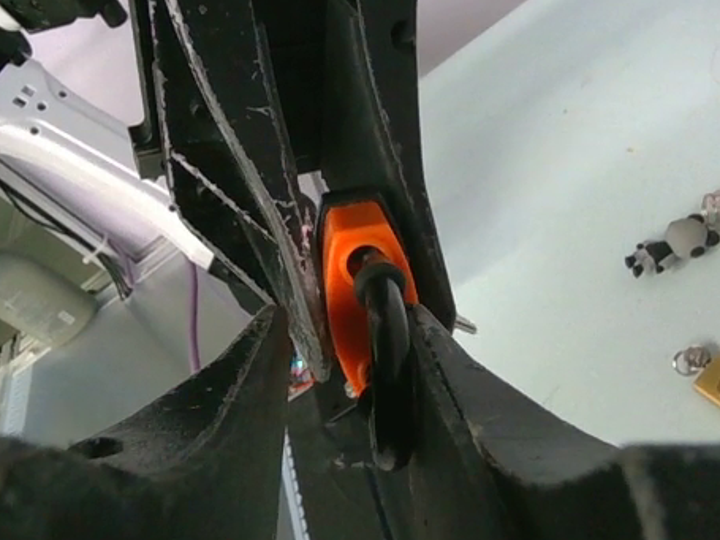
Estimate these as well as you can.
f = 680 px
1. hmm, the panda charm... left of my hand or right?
right
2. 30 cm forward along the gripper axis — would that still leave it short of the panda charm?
no
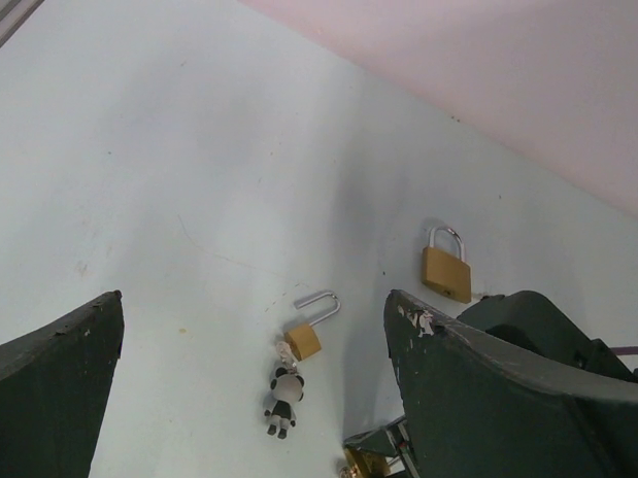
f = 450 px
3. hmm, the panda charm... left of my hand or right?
right
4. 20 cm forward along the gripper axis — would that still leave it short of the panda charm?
no
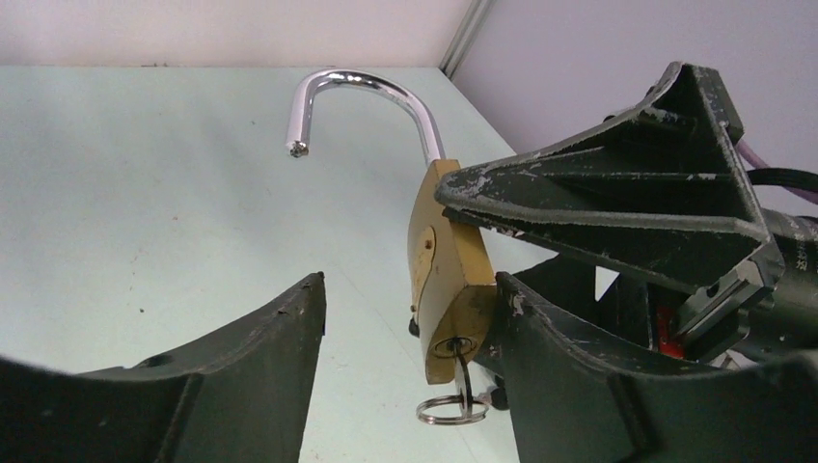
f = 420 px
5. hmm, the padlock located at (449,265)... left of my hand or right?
right
